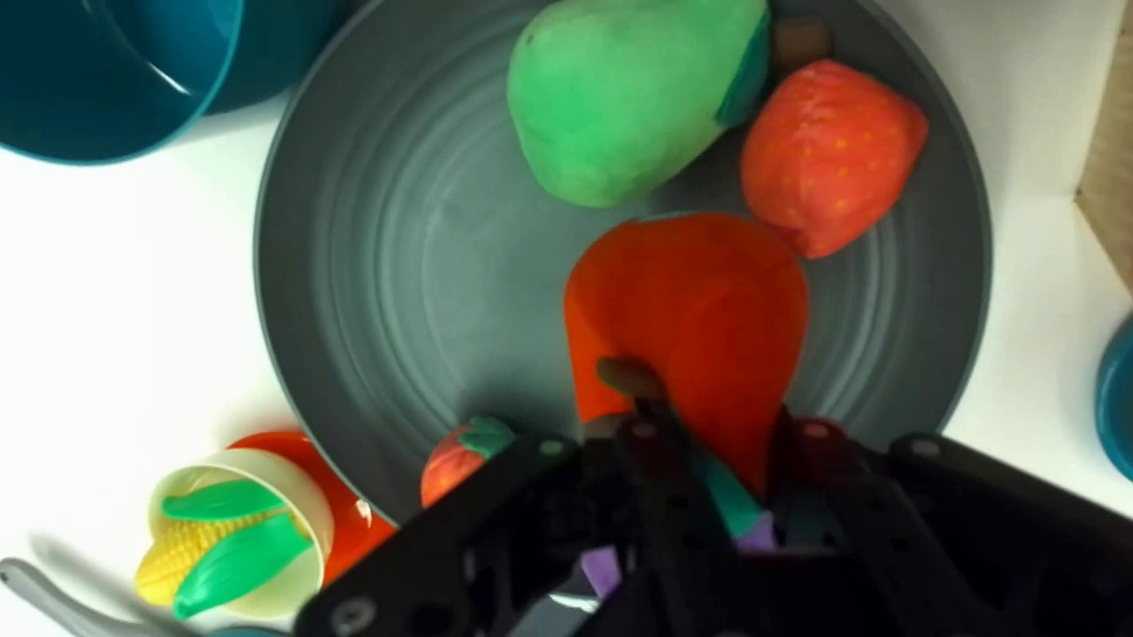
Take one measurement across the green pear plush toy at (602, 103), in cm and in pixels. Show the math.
Actual span ≈ 7.4 cm
Opposite edges: (508, 103), (755, 103)
Span in the image = 755 − 508 = 247 px
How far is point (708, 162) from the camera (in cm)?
23.2
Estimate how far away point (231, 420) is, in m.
0.302
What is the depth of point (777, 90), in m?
0.198
